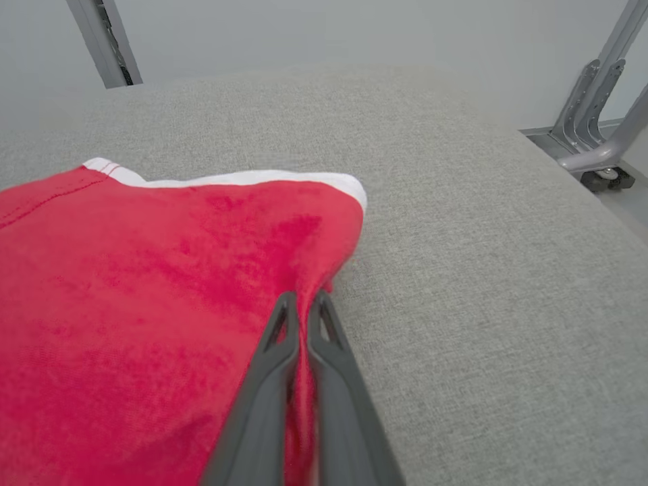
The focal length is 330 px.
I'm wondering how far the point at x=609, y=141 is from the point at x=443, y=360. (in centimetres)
96.1
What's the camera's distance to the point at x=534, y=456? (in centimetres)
11.6
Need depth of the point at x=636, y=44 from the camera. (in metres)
0.730
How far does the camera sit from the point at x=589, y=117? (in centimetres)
86.8
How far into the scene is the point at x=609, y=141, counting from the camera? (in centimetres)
81.5
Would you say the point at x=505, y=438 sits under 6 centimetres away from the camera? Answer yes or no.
No.
